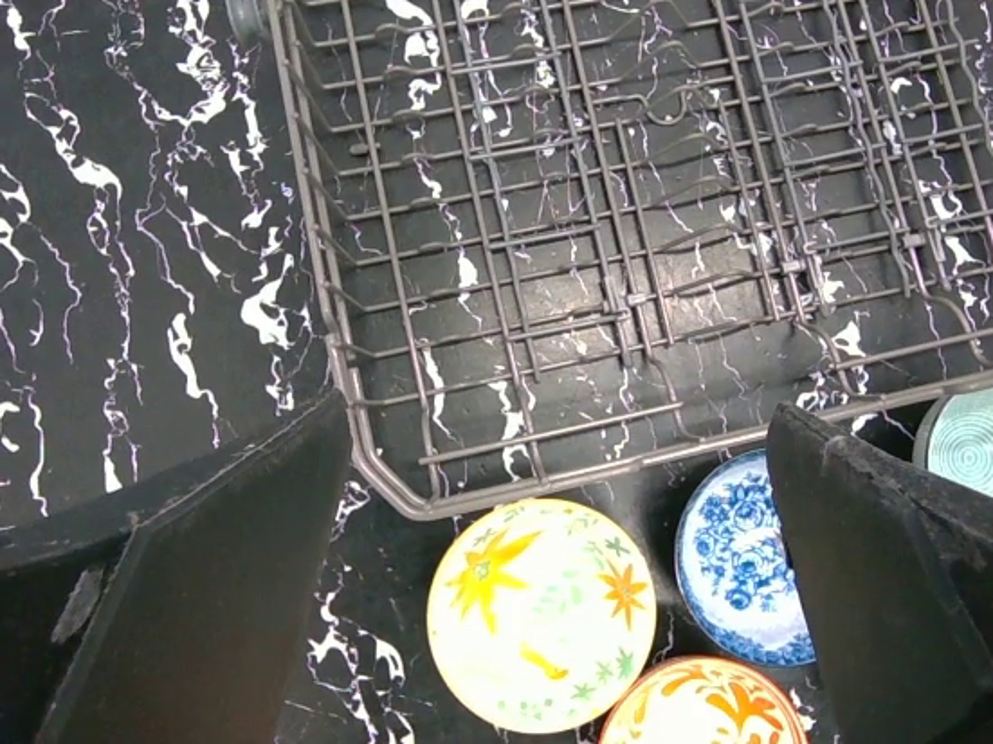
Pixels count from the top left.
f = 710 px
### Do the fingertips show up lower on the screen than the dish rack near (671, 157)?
Yes.

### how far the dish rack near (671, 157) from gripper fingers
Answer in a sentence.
The straight-line distance between the gripper tips and the dish rack is 34.4 centimetres.

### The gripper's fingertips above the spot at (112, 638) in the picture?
Yes.

